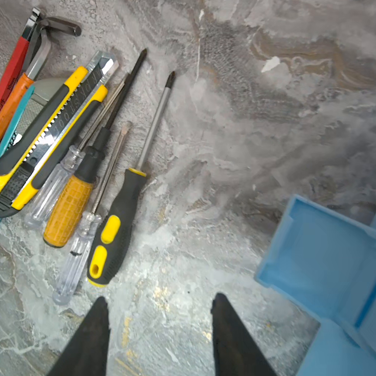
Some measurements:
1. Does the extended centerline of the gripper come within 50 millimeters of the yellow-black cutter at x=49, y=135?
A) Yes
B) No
B) No
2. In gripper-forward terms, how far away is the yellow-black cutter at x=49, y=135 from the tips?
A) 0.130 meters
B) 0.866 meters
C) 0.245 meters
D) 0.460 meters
A) 0.130 meters
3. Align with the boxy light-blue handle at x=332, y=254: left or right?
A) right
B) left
A) right
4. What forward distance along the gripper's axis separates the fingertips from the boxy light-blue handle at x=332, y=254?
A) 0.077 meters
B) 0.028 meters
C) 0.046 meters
B) 0.028 meters
